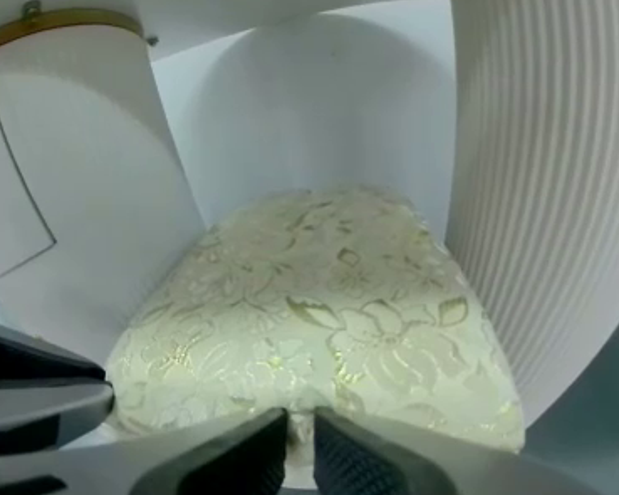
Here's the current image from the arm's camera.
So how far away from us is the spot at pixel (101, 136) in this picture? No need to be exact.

Around 236 millimeters.

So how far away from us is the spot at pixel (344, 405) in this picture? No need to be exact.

Around 101 millimeters.

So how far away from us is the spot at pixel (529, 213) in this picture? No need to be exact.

Around 195 millimeters.

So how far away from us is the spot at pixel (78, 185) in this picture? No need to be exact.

Around 222 millimeters.

